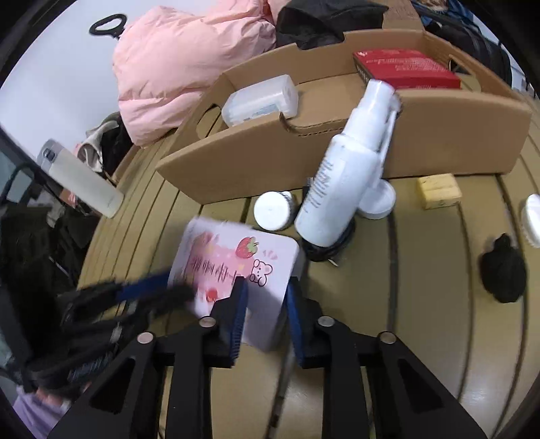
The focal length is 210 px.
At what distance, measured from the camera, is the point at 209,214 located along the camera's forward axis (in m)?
0.198

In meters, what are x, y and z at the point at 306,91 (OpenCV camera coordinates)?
(0.053, -0.182, 0.227)

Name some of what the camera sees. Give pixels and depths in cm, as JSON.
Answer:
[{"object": "pink-printed box", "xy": [236, 267], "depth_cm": 13.2}, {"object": "cardboard tray", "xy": [303, 155], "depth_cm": 12.9}, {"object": "bench", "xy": [422, 303], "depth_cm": 8.8}]

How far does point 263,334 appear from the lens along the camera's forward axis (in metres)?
0.111

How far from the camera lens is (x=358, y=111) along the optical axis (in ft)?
0.264

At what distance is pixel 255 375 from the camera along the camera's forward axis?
11.0cm

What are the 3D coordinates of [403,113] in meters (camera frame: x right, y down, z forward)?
(0.075, -0.063, 0.082)

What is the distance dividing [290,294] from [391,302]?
5.9 cm

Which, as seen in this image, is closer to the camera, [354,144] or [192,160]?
[354,144]

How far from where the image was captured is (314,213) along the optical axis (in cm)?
10.4

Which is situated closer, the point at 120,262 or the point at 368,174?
the point at 368,174

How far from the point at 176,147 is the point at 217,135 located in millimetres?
77

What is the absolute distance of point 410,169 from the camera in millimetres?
118

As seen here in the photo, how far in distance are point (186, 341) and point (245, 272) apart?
2.58 inches

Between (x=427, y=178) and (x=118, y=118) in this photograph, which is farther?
(x=118, y=118)

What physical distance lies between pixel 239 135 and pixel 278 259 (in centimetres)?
8.0

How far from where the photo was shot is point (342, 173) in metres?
0.091

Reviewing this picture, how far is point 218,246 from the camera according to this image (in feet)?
0.477
